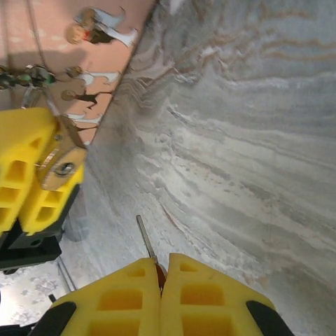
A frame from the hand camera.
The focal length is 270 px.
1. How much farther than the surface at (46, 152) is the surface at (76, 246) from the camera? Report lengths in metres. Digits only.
0.280
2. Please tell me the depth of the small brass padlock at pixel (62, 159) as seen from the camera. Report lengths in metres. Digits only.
0.125
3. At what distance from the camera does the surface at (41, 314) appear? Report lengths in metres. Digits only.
0.627
